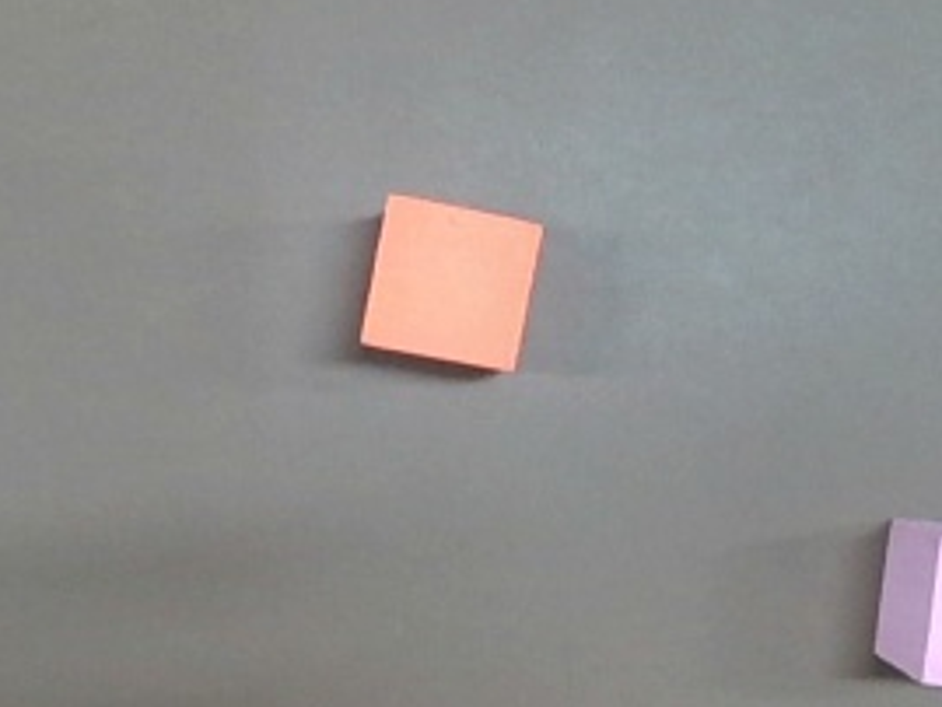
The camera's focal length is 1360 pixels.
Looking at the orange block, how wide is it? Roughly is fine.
Looks like 61 millimeters.

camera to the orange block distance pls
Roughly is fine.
Looks like 534 millimeters.

